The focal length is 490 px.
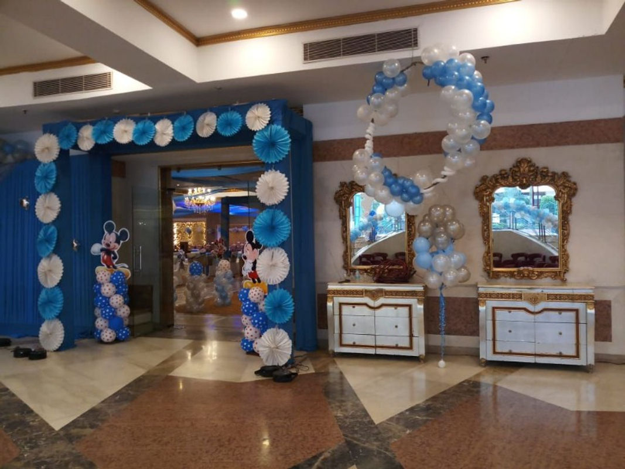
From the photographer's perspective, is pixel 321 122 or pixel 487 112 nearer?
pixel 487 112

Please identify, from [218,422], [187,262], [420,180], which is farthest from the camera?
[187,262]

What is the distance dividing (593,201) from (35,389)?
620cm

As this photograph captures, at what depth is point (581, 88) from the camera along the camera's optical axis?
5445 mm

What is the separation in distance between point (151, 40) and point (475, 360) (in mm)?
4796

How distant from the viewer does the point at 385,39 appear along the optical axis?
4.75m

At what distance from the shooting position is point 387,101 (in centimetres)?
469

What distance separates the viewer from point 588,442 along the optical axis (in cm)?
340

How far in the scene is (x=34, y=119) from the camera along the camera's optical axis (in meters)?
6.89

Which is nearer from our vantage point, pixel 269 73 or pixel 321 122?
pixel 269 73

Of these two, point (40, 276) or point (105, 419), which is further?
point (40, 276)

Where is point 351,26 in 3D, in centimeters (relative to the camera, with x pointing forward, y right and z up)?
(484, 39, 208)

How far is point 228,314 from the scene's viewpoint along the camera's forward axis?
862 cm

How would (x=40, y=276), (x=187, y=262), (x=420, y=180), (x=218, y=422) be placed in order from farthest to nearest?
(x=187, y=262) → (x=40, y=276) → (x=420, y=180) → (x=218, y=422)

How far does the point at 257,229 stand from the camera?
202 inches

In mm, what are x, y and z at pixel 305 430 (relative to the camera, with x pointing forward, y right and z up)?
(3703, -54, -1491)

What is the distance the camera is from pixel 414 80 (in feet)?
17.8

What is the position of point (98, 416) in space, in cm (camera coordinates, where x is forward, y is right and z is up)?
(405, -179, -152)

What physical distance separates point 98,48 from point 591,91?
16.9ft

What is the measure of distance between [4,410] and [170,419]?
1.56m

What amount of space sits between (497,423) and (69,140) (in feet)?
18.7

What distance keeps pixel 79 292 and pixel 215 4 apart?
463 centimetres

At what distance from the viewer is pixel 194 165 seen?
734 centimetres
